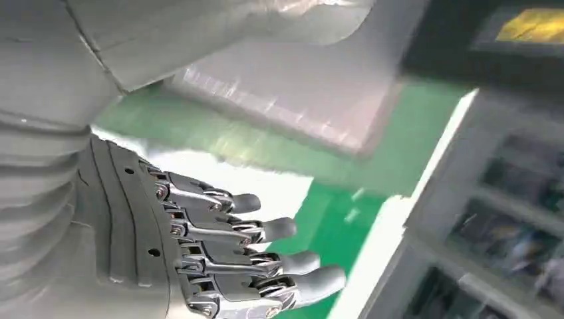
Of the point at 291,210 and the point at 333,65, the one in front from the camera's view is the point at 333,65.
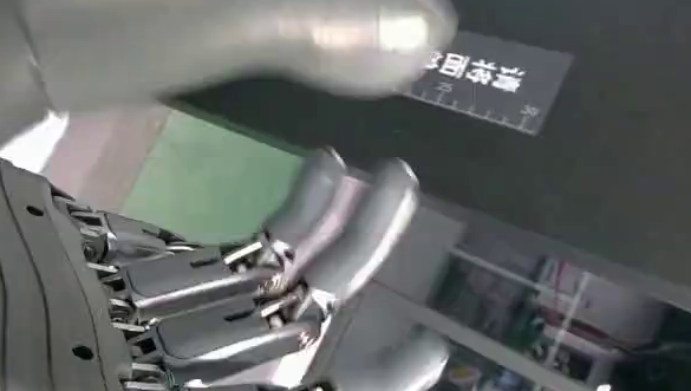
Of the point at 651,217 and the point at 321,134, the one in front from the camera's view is the point at 651,217.
